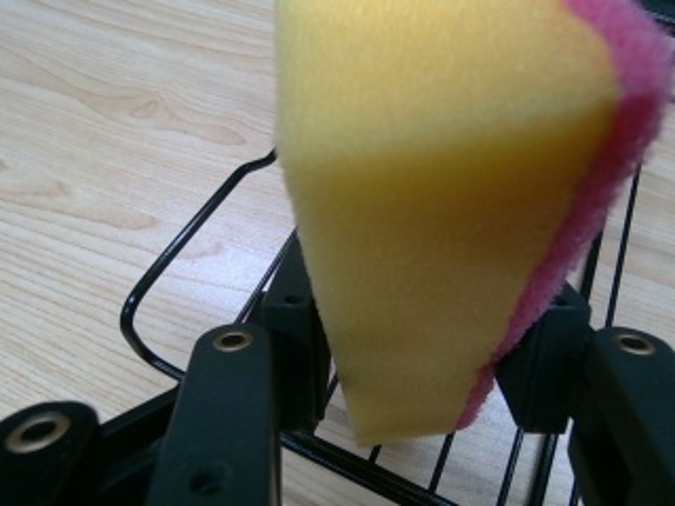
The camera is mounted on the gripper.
Q1. Between the surface at (150, 262) and the surface at (178, 22), which is nearer the lens?
A1. the surface at (150, 262)

Q2. How far is the surface at (81, 332) from where the picture was taken in centimeters? No need to be exact.
A2. 18 cm

Q3. Checking: how far is the surface at (11, 24) from my camera right now in centimeters? No need to be exact.
A3. 28 cm

Q4. I want to know how far the surface at (30, 49) is from the camera. Answer in centimeters. No need to be exact.
A4. 27 cm

